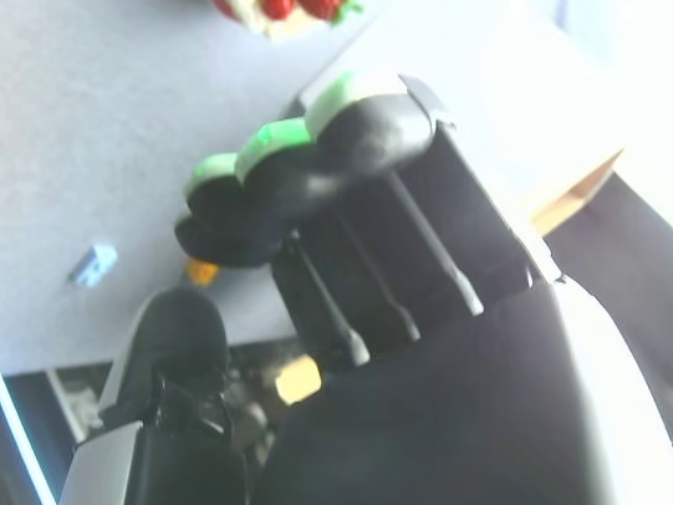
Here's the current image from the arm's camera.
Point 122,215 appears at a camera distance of 11.7in.
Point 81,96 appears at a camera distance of 8.6in.
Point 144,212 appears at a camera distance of 12.1in.
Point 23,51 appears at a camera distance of 7.5in.
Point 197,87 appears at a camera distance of 9.9in.
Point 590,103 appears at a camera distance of 8.6in.
